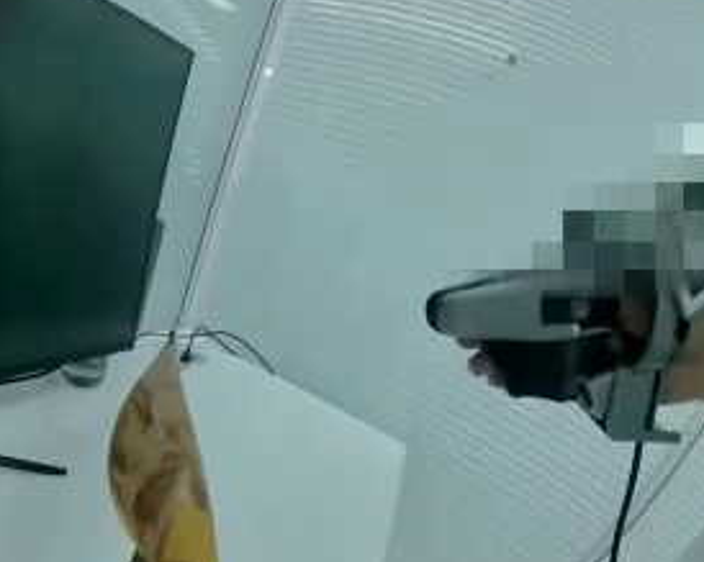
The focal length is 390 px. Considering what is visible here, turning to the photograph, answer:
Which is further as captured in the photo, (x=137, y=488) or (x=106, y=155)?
(x=106, y=155)

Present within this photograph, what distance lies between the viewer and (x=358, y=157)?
2.904 feet

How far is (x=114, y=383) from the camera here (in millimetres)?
515

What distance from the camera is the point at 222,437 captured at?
1.683 ft

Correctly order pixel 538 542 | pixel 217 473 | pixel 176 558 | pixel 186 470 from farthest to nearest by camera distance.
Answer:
pixel 538 542 > pixel 217 473 > pixel 186 470 > pixel 176 558

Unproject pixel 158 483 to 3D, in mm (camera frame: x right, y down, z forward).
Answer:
(-53, 56, 90)

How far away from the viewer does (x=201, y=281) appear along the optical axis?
36.65 inches

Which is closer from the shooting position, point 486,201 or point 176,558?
point 176,558

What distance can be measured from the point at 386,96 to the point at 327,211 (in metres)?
0.275

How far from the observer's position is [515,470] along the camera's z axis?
80.2 centimetres

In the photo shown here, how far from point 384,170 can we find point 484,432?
579 mm

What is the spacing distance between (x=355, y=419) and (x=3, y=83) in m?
0.794

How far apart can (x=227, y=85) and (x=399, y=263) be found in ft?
1.667

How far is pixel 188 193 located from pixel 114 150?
0.472 meters

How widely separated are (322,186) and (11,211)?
69.4 cm

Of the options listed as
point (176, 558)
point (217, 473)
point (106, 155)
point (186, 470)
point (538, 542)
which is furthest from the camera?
point (538, 542)

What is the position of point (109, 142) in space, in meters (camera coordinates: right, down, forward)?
(-0.215, -0.149, 0.334)

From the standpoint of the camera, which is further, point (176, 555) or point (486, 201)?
point (486, 201)

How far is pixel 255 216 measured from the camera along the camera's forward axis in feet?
3.012

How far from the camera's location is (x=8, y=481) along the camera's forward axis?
0.241m

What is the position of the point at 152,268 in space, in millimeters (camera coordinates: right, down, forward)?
(-361, -41, 677)

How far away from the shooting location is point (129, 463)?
0.094 meters

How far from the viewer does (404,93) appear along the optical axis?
0.871 metres
